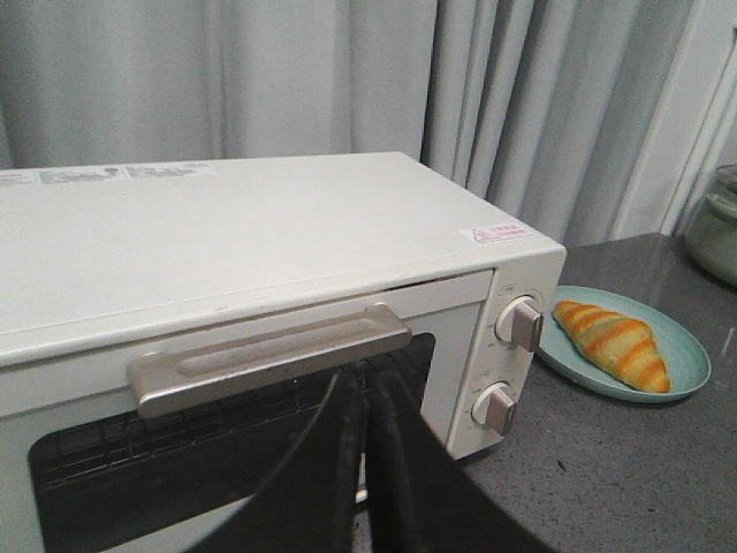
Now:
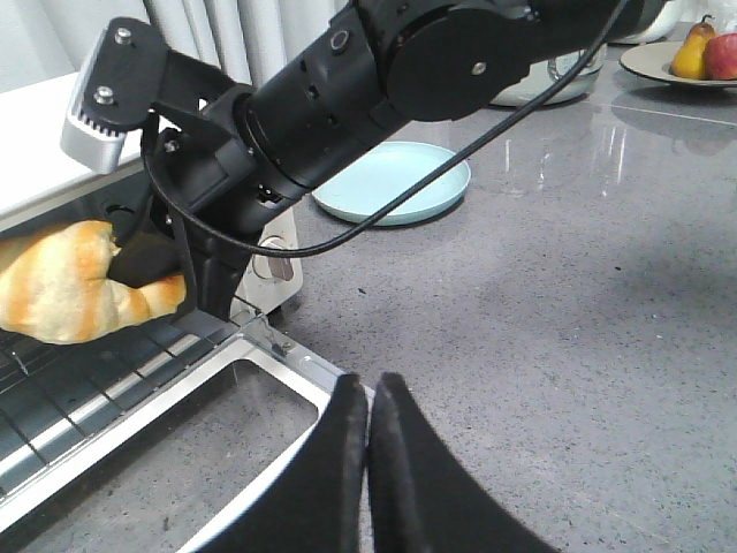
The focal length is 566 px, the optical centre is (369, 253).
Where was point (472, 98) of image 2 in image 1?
moved
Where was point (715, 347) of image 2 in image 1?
out of view
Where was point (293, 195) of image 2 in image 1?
moved
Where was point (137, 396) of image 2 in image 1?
hidden
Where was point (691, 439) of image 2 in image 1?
out of view
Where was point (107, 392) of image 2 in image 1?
hidden
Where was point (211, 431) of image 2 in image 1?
out of view
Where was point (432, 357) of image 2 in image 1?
out of view
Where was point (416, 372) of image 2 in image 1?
out of view
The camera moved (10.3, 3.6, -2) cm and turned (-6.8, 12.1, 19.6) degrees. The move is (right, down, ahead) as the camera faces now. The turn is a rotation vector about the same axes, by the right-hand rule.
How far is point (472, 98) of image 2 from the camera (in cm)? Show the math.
In image 1: it moved, so can't triangulate
Estimated depth: about 24.1 cm
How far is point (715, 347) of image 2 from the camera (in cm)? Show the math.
In image 1: out of view, so can't triangulate
Estimated depth: about 43.2 cm
